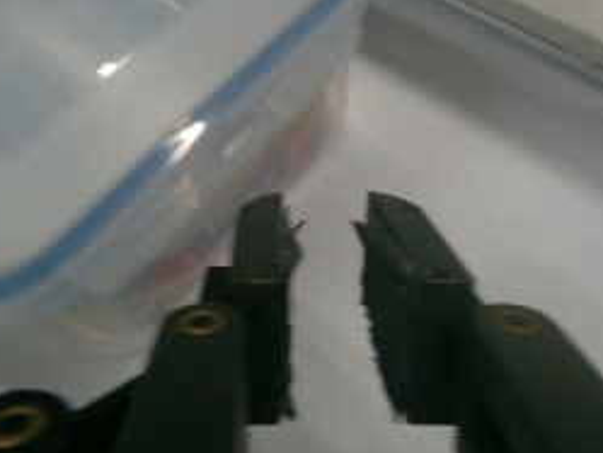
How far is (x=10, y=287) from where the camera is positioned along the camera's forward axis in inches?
3.74

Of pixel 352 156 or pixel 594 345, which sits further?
pixel 352 156

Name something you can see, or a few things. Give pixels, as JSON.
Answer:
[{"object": "container", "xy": [44, 88]}]

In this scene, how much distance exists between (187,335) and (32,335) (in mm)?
117

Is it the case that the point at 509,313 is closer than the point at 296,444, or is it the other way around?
the point at 509,313

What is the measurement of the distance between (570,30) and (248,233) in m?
0.148

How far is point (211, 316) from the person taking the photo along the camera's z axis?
0.238ft

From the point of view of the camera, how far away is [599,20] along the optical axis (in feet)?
0.580

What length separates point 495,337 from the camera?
0.227 ft

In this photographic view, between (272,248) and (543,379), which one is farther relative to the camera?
(272,248)

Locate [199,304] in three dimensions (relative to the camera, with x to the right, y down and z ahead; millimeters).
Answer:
(-15, 11, 75)

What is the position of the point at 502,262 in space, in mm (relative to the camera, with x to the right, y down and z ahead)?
(60, 11, 159)

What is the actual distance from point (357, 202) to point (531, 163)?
0.190ft

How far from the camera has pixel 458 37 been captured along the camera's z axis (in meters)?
0.197

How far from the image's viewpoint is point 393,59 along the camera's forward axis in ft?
0.642

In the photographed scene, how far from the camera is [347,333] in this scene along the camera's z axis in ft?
0.506

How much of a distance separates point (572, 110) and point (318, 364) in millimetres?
121

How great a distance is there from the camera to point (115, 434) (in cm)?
6.3
